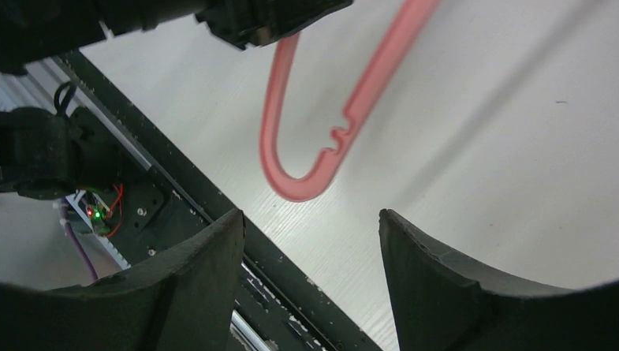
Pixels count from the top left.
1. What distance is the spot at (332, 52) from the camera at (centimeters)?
about 39.1cm
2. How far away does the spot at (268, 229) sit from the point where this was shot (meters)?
about 0.399m
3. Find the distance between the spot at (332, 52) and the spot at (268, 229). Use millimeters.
about 218mm
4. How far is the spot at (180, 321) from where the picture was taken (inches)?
about 3.1in
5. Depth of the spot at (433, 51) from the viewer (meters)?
about 0.361m
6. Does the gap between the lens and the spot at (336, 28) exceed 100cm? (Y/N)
N
